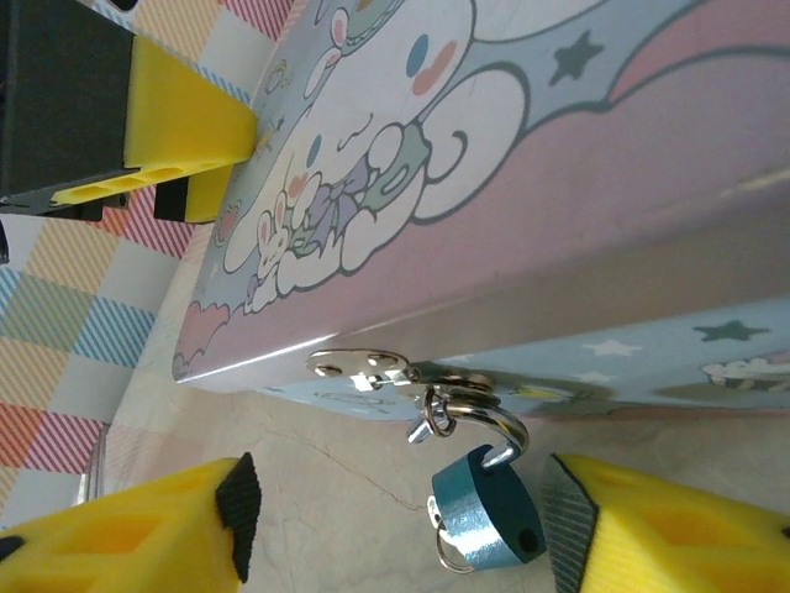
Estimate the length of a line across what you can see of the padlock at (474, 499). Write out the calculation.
True size ≈ 2.6 cm
Edge pixels: (454, 463), (513, 566)
Size in pixels = sqrt((513 - 454)^2 + (566 - 463)^2) = 119 px
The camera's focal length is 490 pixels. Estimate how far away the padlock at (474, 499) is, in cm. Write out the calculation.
Depth = focal length * true size / size in pixels = 490 * 2.6 / 119 = 10.7 cm
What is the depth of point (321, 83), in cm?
11.9
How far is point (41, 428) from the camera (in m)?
0.67
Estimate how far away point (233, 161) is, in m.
0.15
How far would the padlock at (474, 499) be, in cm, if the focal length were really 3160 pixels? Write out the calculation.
Depth = focal length * true size / size in pixels = 3160 * 2.6 / 119 = 69.0 cm
